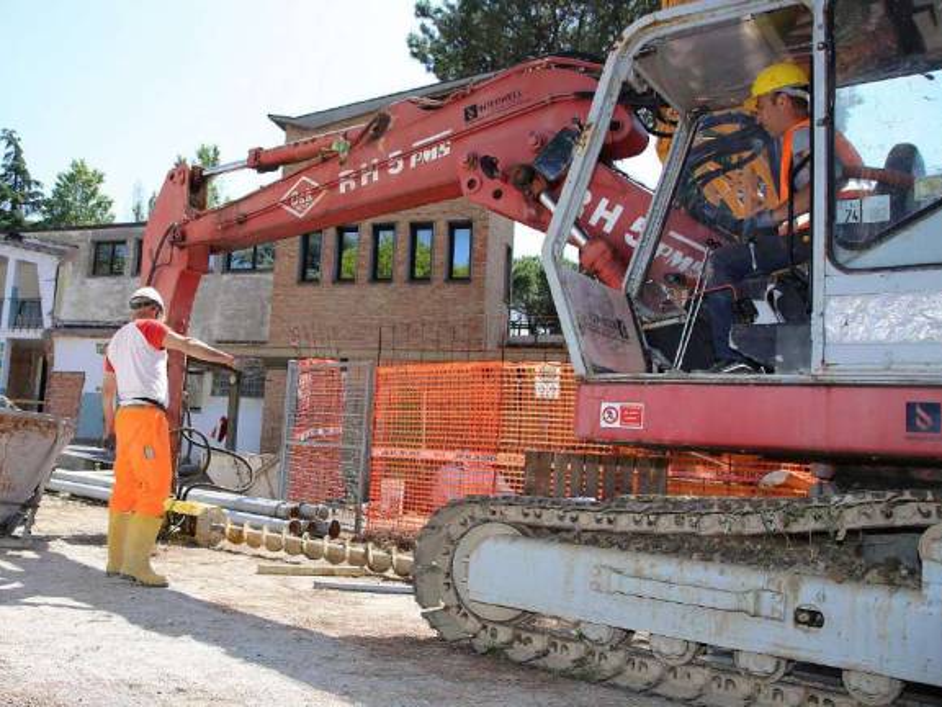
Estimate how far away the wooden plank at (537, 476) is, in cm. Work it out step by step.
Edge pixels: (538, 451), (536, 496)
Physical span ≈ 37.7 cm
Span in pixels = sqrt((538 - 536)^2 + (496 - 451)^2) = 45 px
Focal length ≈ 910 px
Distance from the camera = focal length * physical span / span in pixels = 910 * 37.7 / 45 = 762.4 cm
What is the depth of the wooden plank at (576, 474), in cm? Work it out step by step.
Edge pixels: (576, 452), (576, 497)
Physical span ≈ 37.5 cm
Span in pixels = 497 - 452 = 45 px
Distance from the camera = focal length * physical span / span in pixels = 910 * 37.5 / 45 = 758.3 cm
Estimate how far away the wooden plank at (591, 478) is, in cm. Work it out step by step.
Edge pixels: (592, 454), (589, 497)
Physical span ≈ 35.6 cm
Span in pixels = sqrt((592 - 589)^2 + (497 - 454)^2) = 43 px
Distance from the camera = focal length * physical span / span in pixels = 910 * 35.6 / 43 = 753.4 cm
